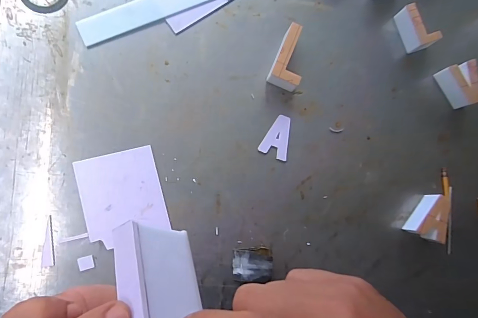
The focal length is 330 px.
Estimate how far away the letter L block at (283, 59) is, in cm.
62.2
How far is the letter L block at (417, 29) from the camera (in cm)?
65.8
